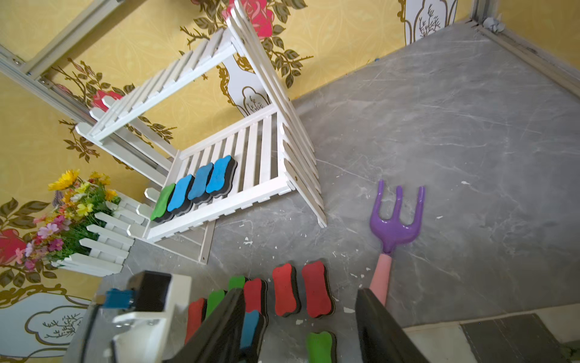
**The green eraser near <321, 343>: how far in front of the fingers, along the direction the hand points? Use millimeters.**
Estimated 90 millimeters.

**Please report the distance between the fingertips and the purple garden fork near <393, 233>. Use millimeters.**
roughly 265 millimeters

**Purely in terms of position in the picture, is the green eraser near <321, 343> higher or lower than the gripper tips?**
In the picture, the green eraser near <321, 343> appears lower than the gripper tips.

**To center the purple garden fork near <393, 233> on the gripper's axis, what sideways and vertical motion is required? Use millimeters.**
The gripper should go 148 millimeters right and 116 millimeters down.

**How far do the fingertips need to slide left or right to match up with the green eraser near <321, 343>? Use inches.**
1.3 inches right, more or less.

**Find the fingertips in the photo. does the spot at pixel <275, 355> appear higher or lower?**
In the photo, the spot at pixel <275, 355> appears lower than the fingertips.

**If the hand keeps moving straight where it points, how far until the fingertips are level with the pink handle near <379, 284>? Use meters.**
0.130 meters.

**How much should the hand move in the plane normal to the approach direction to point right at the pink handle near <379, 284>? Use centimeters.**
To center the pink handle near <379, 284> on the tool axis, the gripper moves 11.3 centimeters right and 15.2 centimeters down.

